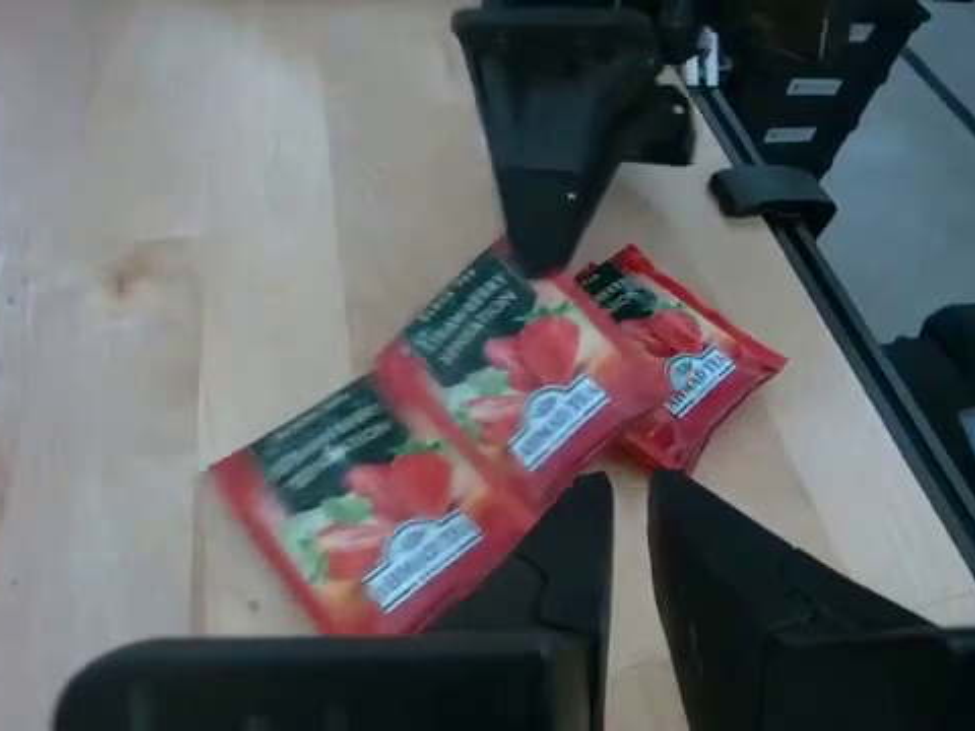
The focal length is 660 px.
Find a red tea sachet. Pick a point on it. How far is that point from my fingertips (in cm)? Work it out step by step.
Where the fingertips would meet: at (623, 486), depth ≈ 11.0 cm
Red tea sachet: at (382, 526), depth ≈ 18.5 cm
Ahead = object depth - fingertip depth = 18.5 - 11.0 = 7.5 cm
Right of the fingertips ≈ -6.1 cm
Down from the fingertips ≈ 2.5 cm
Distance = √(ahead² + right² + down²) = √(7.5² + (-6.1)² + 2.5²) = 10.0 cm
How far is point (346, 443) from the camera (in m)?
0.197
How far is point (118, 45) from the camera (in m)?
0.294
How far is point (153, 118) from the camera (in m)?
0.271
